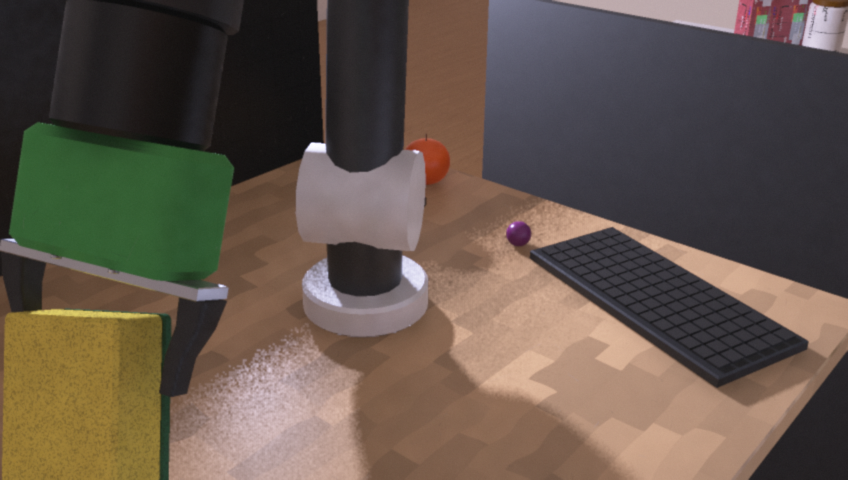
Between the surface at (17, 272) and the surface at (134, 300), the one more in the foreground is the surface at (17, 272).
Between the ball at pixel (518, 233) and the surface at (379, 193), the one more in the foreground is the surface at (379, 193).
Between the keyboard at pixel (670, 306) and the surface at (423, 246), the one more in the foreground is the keyboard at pixel (670, 306).
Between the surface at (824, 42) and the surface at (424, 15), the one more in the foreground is the surface at (824, 42).
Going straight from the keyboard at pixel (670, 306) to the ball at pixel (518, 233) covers 21.8 centimetres.
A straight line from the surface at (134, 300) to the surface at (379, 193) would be 32.5 centimetres long.
